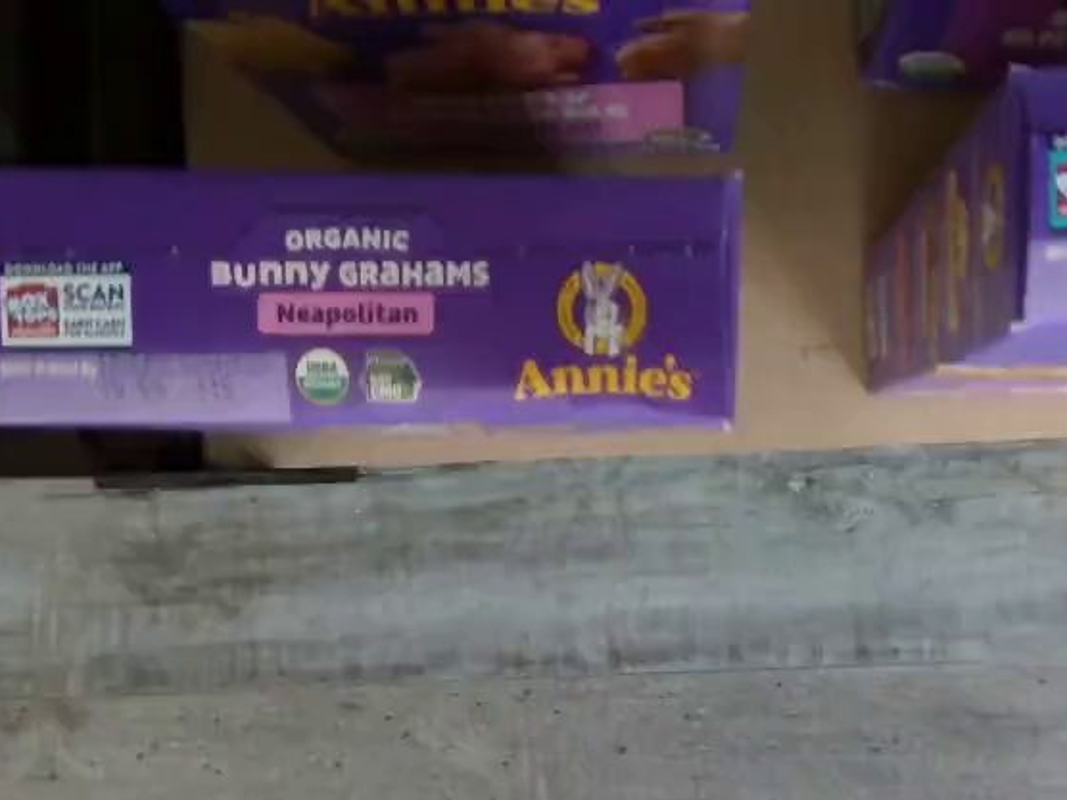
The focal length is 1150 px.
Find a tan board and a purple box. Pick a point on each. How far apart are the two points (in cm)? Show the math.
Tan board: pixel (833, 154), depth: about 39.6 cm
Purple box: pixel (164, 298), depth: about 20.7 cm
Gap across the image: about 17.4 cm
Depth gap = 39.6 - 20.7 = 18.9 cm
Total distance = sqrt(gap across the image^2 + depth gap^2) = sqrt(17.4^2 + 18.9^2) = 25.7 cm
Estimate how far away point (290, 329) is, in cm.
20.5
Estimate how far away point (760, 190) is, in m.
0.398
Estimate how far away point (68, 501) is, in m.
0.498
